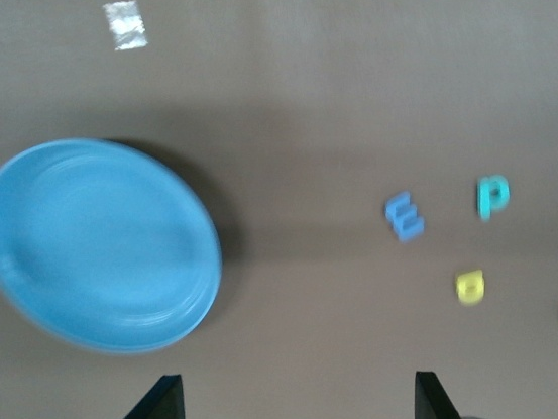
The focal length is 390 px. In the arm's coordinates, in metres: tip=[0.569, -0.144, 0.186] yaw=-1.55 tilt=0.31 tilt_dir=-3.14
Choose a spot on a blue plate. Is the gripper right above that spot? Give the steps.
Blue plate: at (111, 257)
Going straight down, the gripper lands at: (314, 217)
Offset right in the picture ≈ -0.186 m
Offset up in the picture ≈ -0.034 m
Picture right, in the arm's axes = (cos(yaw), sin(yaw)) = (cos(-1.55), sin(-1.55)) = (0.021, -1.000)
Picture up, in the arm's axes = (-sin(yaw), cos(yaw)) = (1.000, 0.021)
Move = offset right × picture right + offset up × picture up = -0.186 × (0.021, -1.000) + (-0.034) × (1.000, 0.021) = (-0.038, 0.185) m
New position = tip + move = (0.569, -0.144) + (-0.038, 0.185) = (0.531, 0.041) m
Distance to move = √((-0.038)² + 0.185²) = 0.189 m
Lined up (within 0.02 m)? 0.189 ≥ 0.02, so no
